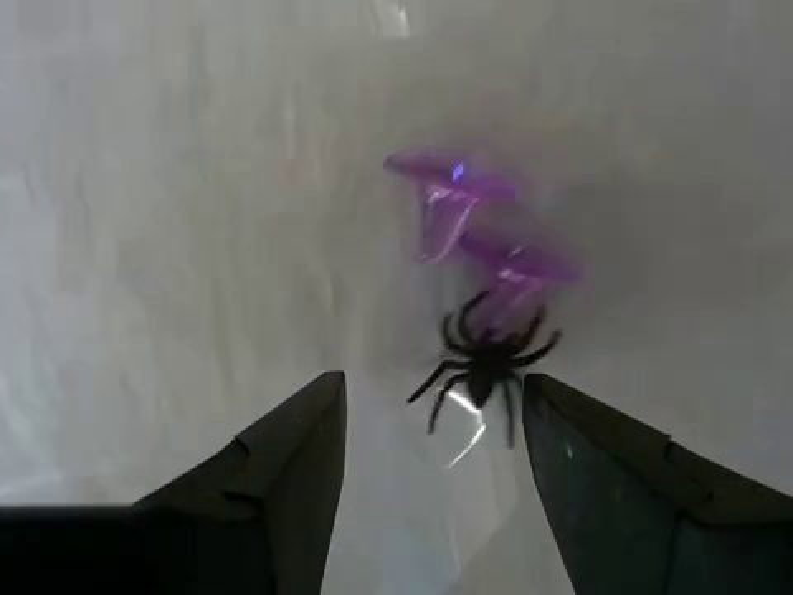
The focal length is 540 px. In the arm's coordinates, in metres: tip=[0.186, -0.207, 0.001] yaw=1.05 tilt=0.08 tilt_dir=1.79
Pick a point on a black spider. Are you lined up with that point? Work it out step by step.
Black spider: pixel (494, 361)
Going straight down, the gripper lands at: (431, 377)
Error right in the picture ≈ 0.014 m
Error up in the picture ≈ 0.003 m
Picture right, in the arm's axes = (cos(yaw), sin(yaw)) = (cos(1.05), sin(1.05)) = (0.498, 0.867)
Picture up, in the arm's axes = (-sin(yaw), cos(yaw)) = (-0.867, 0.498)
Move = error right × picture right + error up × picture up = 0.014 × (0.498, 0.867) + 0.003 × (-0.867, 0.498) = (0.004, 0.014) m
Target = tip + move = (0.186, -0.207) + (0.004, 0.014) = (0.190, -0.193) m
Length of the move = √(0.004² + 0.014²) = 0.015 m
Lined up (within 0.02 m)? 0.015 < 0.02, so yes
